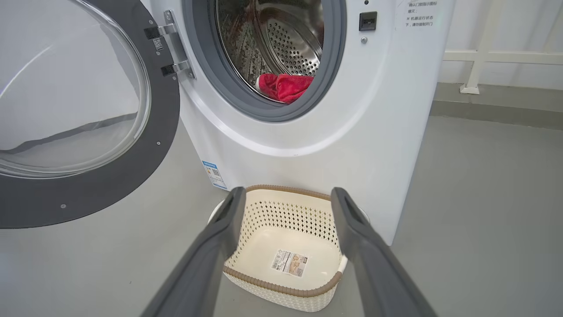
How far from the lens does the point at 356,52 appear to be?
30.7 centimetres

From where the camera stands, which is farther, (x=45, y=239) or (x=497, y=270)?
(x=45, y=239)

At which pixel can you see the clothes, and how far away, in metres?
(286, 86), 0.483 metres

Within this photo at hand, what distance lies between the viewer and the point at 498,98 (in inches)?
34.48

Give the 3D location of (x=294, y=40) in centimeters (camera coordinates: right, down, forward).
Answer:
(4.3, -44.4, 68.9)

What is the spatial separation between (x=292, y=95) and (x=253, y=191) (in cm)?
25.0

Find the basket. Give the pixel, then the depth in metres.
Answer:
(281, 288), 0.346 metres

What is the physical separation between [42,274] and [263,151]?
2.591 feet

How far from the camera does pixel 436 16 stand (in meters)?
0.229

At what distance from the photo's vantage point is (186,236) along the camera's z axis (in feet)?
2.152

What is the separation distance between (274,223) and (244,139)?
0.247m

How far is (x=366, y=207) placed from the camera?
1.498 ft

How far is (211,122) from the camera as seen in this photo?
55.0 cm

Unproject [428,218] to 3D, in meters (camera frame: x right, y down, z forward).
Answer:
(0.393, 0.108, 0.568)

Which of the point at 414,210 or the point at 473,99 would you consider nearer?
the point at 414,210

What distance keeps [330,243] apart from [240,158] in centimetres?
32.2

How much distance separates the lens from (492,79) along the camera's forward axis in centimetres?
97.0

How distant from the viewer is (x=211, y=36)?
471mm

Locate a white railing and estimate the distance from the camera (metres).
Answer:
[479,57], 0.871 metres

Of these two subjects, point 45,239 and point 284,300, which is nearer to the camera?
point 284,300
